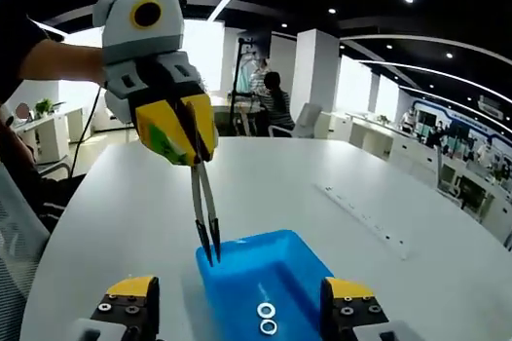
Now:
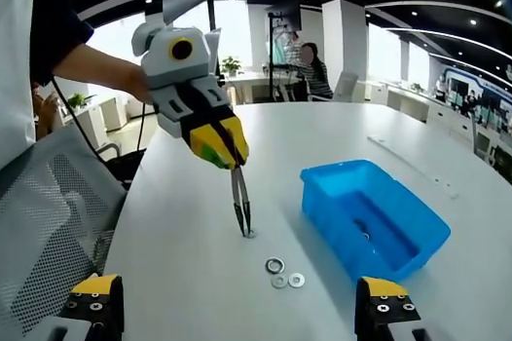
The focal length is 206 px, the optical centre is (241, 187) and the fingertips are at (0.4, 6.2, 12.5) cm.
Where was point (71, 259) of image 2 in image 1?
[4, 301]
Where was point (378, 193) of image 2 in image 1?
[299, 268]
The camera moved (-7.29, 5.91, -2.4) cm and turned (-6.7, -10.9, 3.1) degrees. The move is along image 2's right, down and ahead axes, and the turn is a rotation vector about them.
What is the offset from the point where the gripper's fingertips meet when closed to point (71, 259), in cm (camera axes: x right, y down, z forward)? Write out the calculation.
Match in image 1: (4, 301)
Lens distortion: too large to triangulate
Depth by eye ~ 17.4 cm
Right of the camera ~ -20.6 cm
Down from the camera ~ 8.7 cm
From the fingertips = (right, down, depth) - fingertips = (-20.6, 8.7, 17.4) - (0.4, 6.2, 12.5) = (-21.0, 2.5, 4.9) cm
Would the fingertips close on that exact spot? no
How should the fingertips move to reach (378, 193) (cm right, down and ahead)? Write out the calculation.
Match in image 1: (299, 268)
Lens distortion: too large to triangulate
Depth by eye ~ 24.3 cm
Right of the camera ~ 19.1 cm
Down from the camera ~ 0.8 cm
From the fingertips = (right, down, depth) - fingertips = (19.1, 0.8, 24.3) - (0.4, 6.2, 12.5) = (18.7, -5.4, 11.8) cm
Would the fingertips close on that exact spot? no
